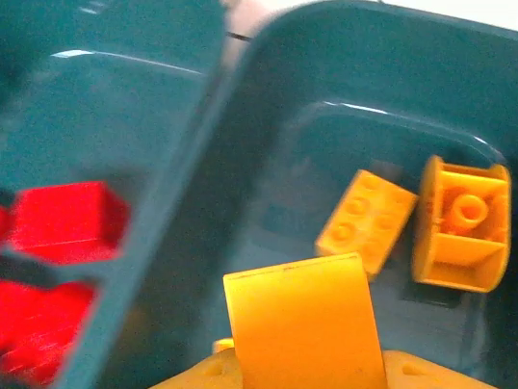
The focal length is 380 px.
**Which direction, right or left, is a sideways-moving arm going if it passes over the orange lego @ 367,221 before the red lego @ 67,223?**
Left

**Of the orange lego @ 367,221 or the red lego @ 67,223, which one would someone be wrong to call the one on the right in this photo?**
The red lego

